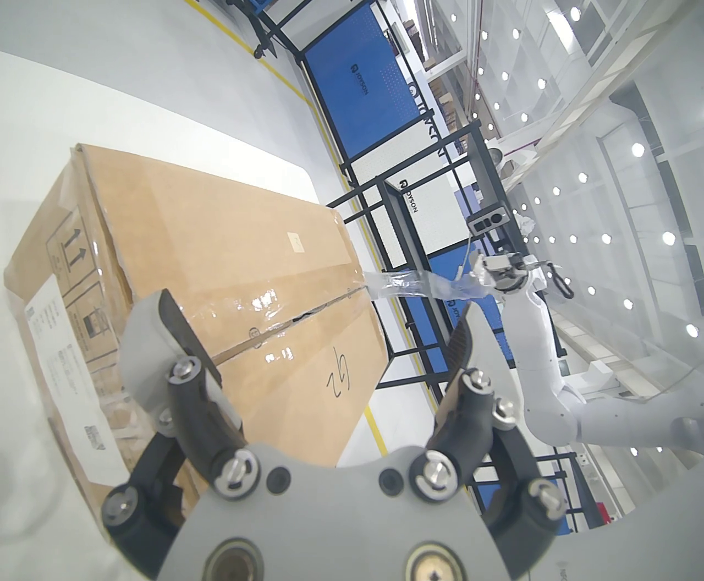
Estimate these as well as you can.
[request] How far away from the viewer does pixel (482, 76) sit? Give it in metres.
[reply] 4.566 metres
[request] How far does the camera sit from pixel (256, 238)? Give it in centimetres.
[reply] 20.2 centimetres
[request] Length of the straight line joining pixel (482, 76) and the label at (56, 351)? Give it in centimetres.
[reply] 664.7 centimetres
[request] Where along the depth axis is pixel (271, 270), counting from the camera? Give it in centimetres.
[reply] 20.7 centimetres
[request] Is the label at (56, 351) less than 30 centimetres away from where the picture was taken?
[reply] yes
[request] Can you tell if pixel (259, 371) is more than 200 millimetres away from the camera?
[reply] no
